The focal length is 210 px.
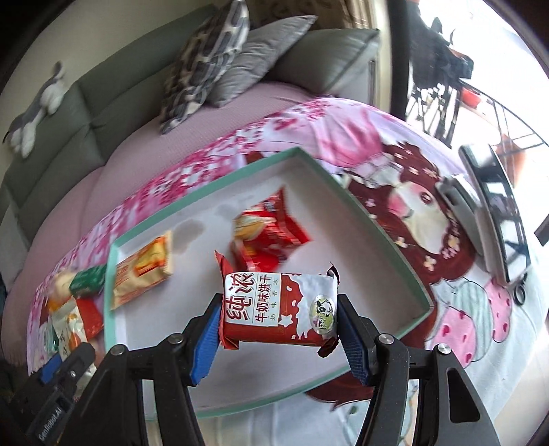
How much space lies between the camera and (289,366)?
14.3 cm

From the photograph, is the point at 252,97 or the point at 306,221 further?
the point at 252,97

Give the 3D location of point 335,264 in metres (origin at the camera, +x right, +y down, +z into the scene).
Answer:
(0.050, 0.020, 0.180)

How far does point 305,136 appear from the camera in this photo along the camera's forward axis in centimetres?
30.2

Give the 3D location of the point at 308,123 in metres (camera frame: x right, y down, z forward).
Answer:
(0.052, -0.207, 0.324)

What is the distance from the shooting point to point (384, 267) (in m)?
0.163

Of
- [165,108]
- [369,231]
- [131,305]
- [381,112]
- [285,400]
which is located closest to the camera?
[285,400]

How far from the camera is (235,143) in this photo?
336 millimetres

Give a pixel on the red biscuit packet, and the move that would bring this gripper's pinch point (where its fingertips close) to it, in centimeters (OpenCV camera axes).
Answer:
(280,314), offset (0.0, 0.0, -2.7)

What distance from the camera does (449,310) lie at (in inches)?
5.10

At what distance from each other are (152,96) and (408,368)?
1.024 metres

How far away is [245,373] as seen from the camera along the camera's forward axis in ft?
0.476

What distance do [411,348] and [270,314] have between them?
0.228ft

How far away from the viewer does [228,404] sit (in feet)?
0.433

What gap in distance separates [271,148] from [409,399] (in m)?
0.350

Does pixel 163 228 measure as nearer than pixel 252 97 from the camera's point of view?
Yes

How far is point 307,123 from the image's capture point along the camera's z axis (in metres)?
0.323

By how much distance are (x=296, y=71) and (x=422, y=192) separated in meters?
0.473
